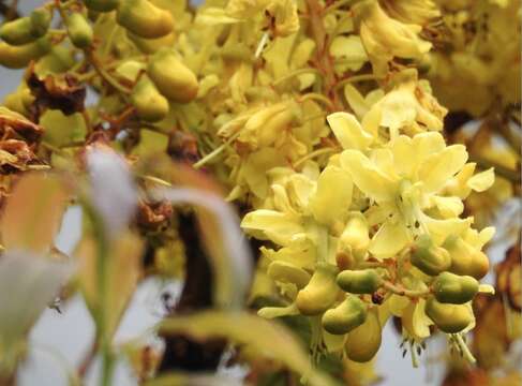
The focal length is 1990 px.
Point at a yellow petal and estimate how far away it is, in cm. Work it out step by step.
Position in the image: (331, 195)
Edge pixels: (324, 223), (339, 167)
Apparent span = sqrt((339 - 324)**2 + (223 - 167)**2) = 58 px
Real span ~ 1.5 cm
Depth = focal length * real span / apparent span = 1990 * 1.5 / 58 = 51.5 cm
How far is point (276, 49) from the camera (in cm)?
60.0
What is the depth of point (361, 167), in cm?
49.9
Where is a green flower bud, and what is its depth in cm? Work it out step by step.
Position in the image: (173, 76)
Edge pixels: (153, 55), (192, 99)
Apparent span = sqrt((192 - 153)**2 + (99 - 55)**2) = 59 px
Real span ~ 1.8 cm
Depth = focal length * real span / apparent span = 1990 * 1.8 / 59 = 60.7 cm
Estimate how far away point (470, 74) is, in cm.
69.4
